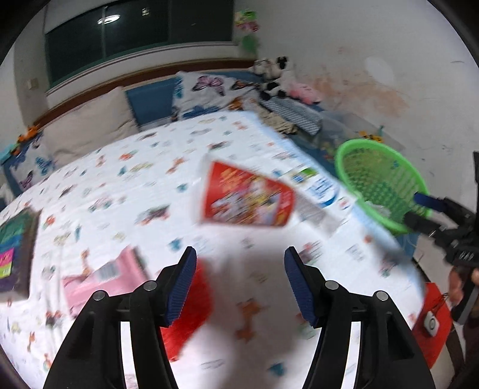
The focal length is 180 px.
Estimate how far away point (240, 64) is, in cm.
128.2
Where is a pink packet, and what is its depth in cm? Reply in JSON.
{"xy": [102, 278], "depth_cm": 15.0}
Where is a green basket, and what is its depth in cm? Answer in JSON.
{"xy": [380, 185], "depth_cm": 42.4}
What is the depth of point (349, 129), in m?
0.674
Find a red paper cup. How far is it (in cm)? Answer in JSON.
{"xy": [245, 196], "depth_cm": 20.0}
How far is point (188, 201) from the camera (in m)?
0.274
